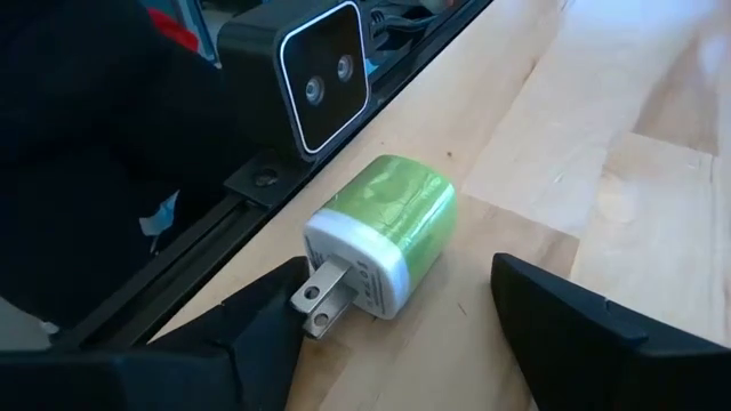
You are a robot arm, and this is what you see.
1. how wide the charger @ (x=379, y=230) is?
Maybe 2.8 cm.
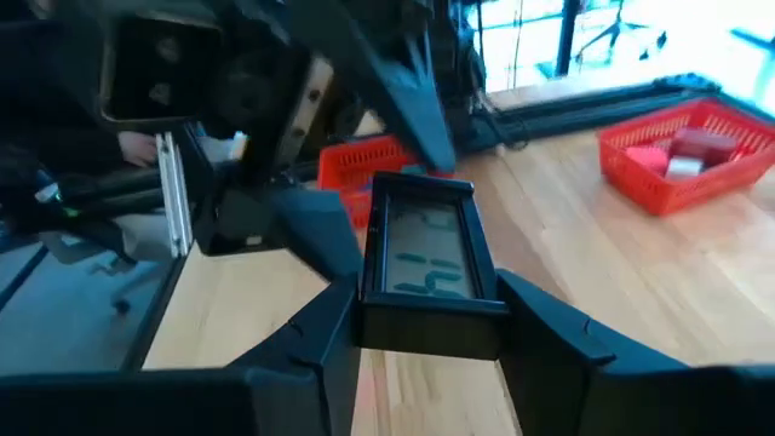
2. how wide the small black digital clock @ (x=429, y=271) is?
Maybe 3.3 cm.
